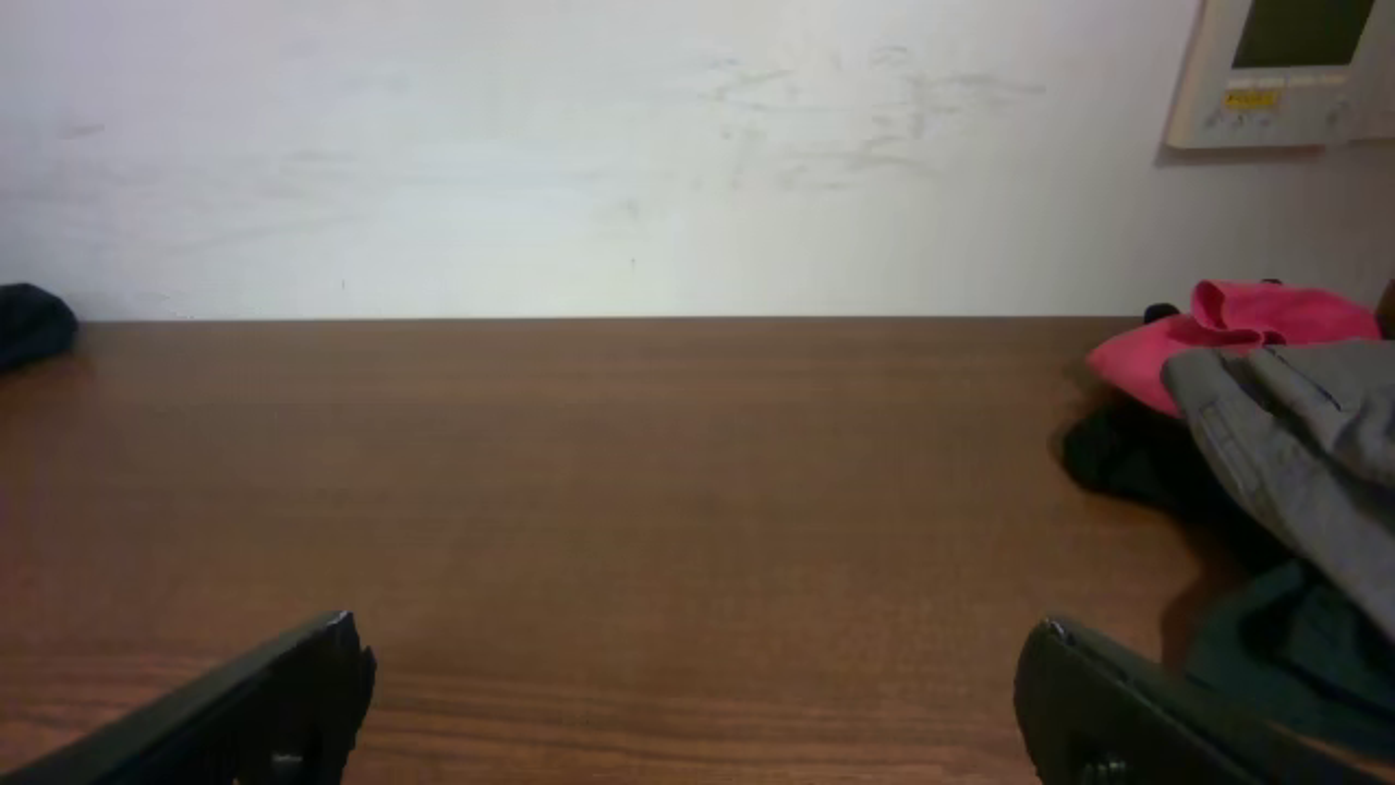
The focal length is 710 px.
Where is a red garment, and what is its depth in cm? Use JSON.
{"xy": [1247, 315], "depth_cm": 43.9}
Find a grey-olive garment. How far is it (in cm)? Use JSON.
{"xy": [1319, 504], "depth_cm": 30.8}
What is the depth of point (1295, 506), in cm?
31.2
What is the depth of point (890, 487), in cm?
41.0
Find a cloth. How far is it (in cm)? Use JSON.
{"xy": [35, 315], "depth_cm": 60.0}
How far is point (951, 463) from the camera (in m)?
0.428
